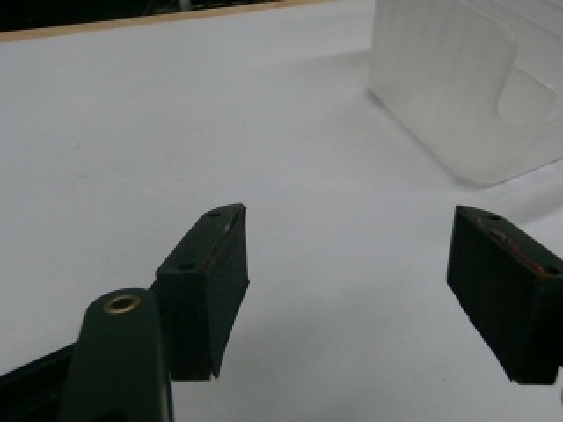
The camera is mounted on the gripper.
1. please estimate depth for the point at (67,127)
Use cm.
Depth: 25.4 centimeters.
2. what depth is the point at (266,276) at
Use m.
Roughly 0.184 meters.
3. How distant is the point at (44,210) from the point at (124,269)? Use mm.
roughly 61 millimeters
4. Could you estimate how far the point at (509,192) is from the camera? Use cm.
Maybe 22.3 centimeters.
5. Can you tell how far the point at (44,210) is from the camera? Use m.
It's 0.209 meters away.
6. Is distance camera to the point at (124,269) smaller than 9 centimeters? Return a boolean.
false
